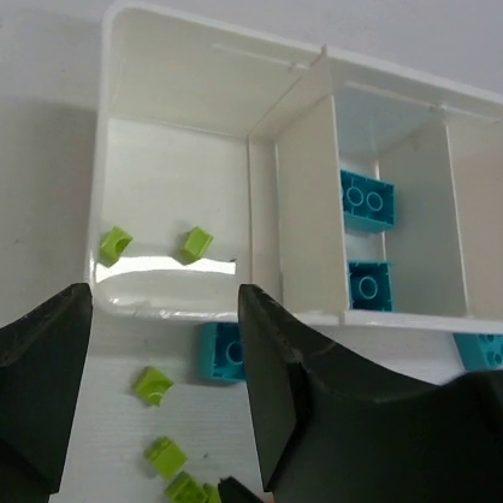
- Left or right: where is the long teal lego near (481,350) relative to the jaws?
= right
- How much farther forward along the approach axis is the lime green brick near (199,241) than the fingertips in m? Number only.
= 0.098
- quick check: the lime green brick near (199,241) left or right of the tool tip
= right
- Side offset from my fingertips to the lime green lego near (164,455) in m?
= left: 0.008
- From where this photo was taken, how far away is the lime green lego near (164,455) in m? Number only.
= 0.249
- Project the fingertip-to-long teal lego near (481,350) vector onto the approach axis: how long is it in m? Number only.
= 0.068
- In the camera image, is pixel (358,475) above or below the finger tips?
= below
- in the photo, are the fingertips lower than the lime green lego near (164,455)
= no
